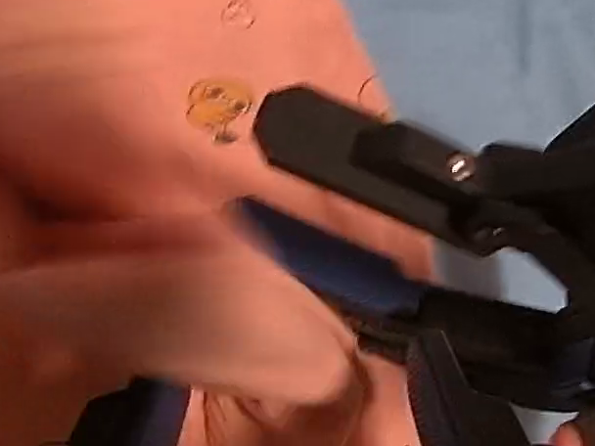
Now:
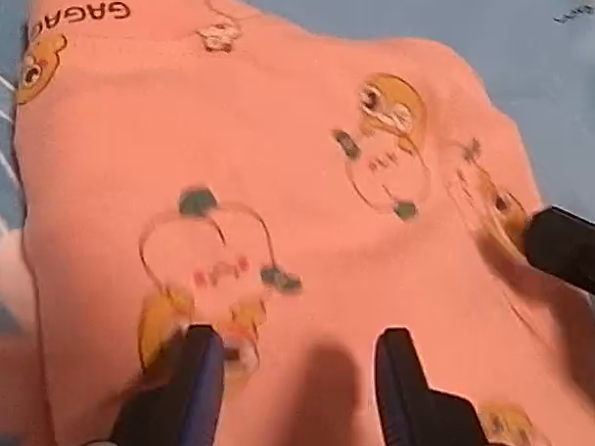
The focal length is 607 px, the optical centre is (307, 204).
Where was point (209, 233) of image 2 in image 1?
moved
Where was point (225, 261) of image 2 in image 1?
moved
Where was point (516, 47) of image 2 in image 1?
out of view
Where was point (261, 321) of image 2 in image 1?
moved
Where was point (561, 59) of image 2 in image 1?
out of view
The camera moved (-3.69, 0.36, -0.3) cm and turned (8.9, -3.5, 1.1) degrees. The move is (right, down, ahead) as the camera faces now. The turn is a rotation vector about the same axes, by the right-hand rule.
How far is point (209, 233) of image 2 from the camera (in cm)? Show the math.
Same point in image 1: it moved, so can't triangulate
Depth: about 12.7 cm
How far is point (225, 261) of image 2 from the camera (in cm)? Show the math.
Same point in image 1: it moved, so can't triangulate
Depth: about 12.6 cm
